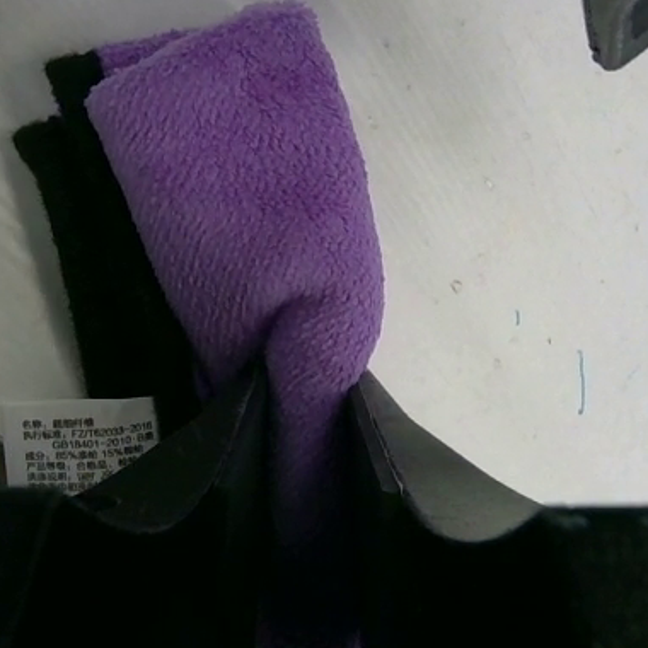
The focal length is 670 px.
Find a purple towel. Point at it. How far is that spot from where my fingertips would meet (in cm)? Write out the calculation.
Where the fingertips would meet: at (305, 381), depth ≈ 14.9 cm
Purple towel: at (224, 123), depth ≈ 12.9 cm
Ahead = object depth − fingertip depth = 12.9 − 14.9 = -2.0 cm
Right of the fingertips ≈ -1.5 cm
Down from the fingertips ≈ -5.2 cm
Distance = √(ahead² + right² + down²) = √((-2.0)² + (-1.5)² + (-5.2)²) = 5.8 cm
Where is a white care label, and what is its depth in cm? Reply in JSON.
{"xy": [65, 444], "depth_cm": 14.1}
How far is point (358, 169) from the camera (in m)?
0.14
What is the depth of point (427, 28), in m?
0.20
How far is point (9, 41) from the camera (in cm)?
13.8
